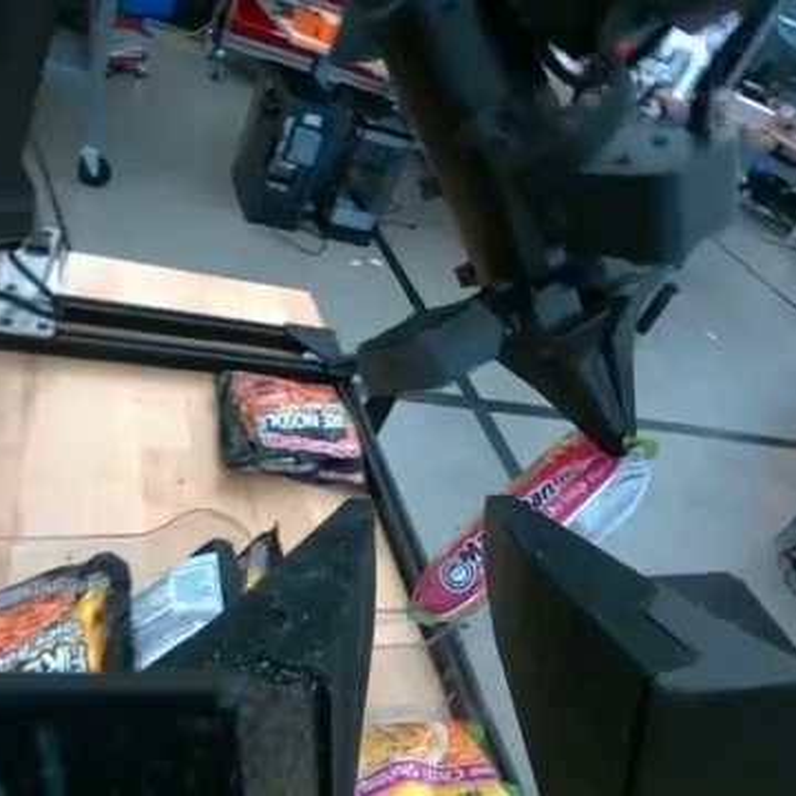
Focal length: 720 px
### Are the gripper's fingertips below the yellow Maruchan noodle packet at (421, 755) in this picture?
No.

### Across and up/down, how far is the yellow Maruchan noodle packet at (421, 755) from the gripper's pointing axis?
The in-plane displacement from the gripper axis to the yellow Maruchan noodle packet at (421, 755) amounts to 28 millimetres to the right and 299 millimetres down.

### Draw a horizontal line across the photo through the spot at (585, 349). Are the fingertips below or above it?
The fingertips appear below the spot at (585, 349) in the photo.

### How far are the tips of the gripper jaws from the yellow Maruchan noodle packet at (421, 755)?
Around 382 millimetres to the yellow Maruchan noodle packet at (421, 755).

